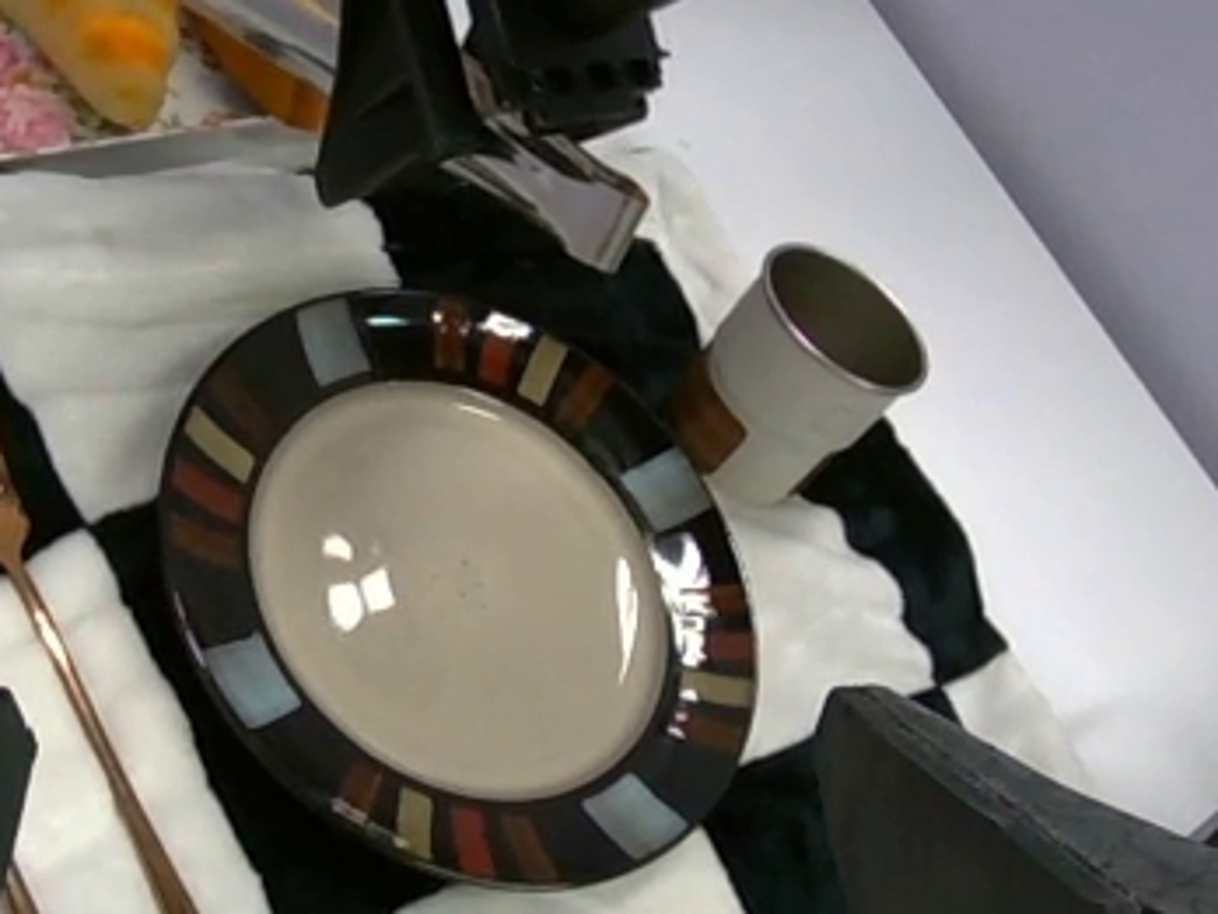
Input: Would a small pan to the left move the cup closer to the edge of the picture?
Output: yes
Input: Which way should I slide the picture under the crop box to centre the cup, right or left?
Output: left
